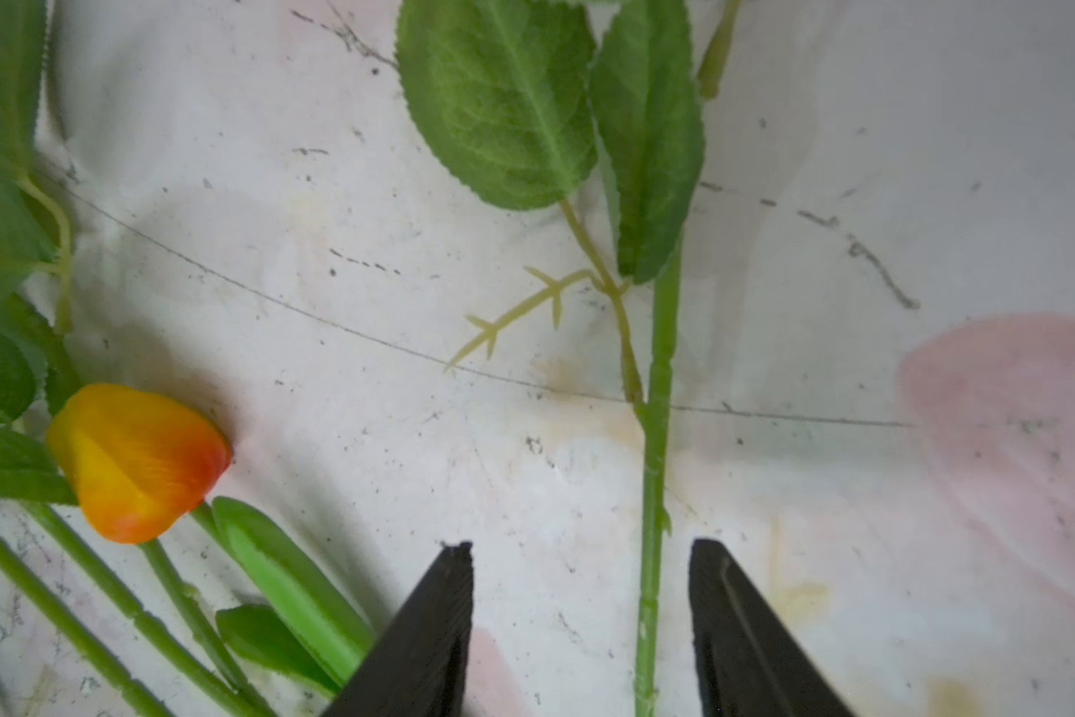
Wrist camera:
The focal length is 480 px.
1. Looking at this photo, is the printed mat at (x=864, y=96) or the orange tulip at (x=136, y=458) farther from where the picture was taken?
The orange tulip.
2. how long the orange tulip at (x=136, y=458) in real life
4.4 cm.
